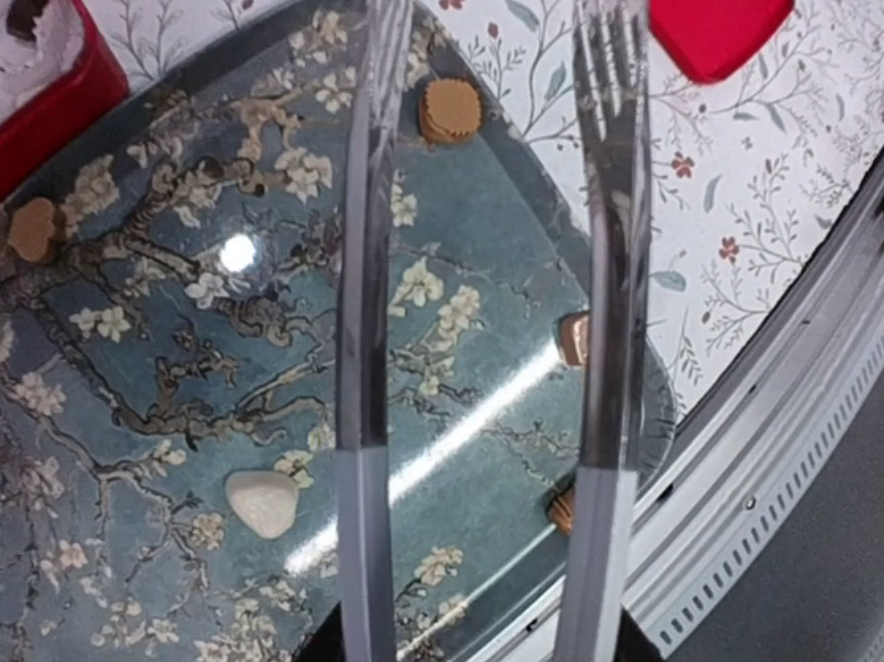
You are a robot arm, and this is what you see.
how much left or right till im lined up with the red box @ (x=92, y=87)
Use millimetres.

left 154 mm

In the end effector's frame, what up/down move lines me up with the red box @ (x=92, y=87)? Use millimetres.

up 105 mm

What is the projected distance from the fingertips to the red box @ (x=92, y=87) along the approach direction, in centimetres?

around 12.6 cm

